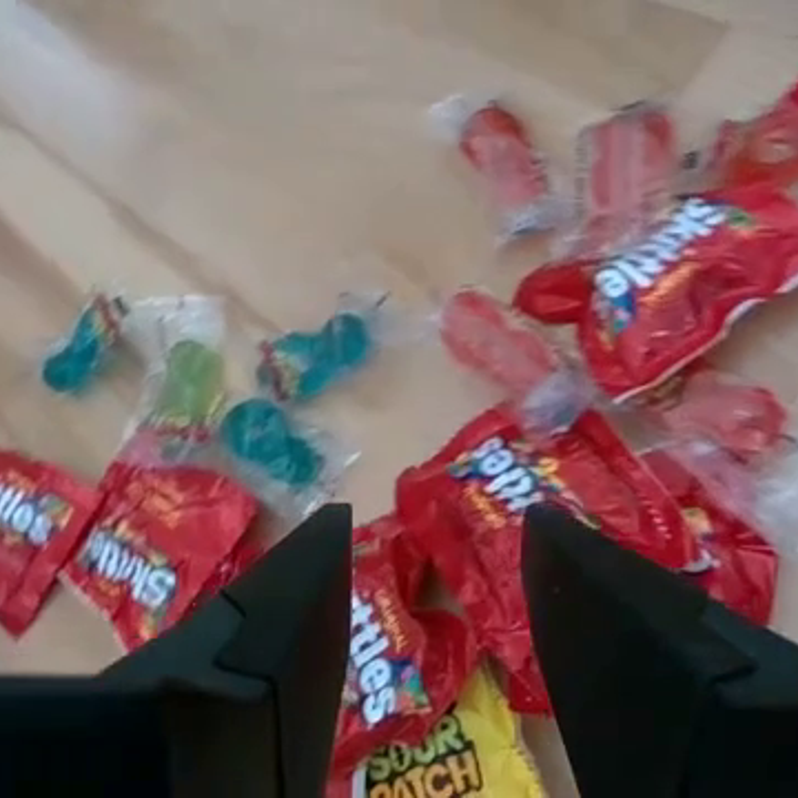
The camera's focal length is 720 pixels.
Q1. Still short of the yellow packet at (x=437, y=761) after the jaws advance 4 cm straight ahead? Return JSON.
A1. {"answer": true}

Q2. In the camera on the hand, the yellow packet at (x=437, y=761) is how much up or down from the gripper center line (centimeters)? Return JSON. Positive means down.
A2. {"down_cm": 11.2}

